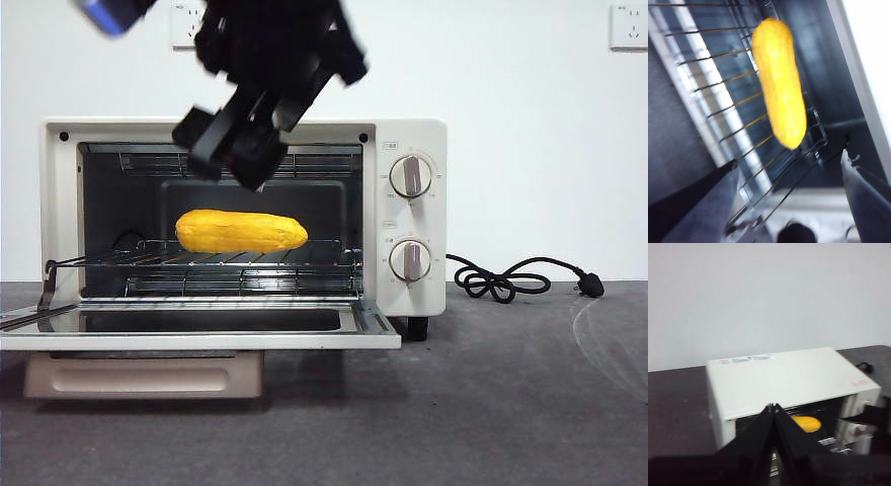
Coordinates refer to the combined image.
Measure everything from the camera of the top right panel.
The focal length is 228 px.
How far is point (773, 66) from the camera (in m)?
0.22
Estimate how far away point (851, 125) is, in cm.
38.2
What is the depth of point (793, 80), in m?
0.23
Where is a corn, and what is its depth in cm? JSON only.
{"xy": [778, 81], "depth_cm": 22.2}
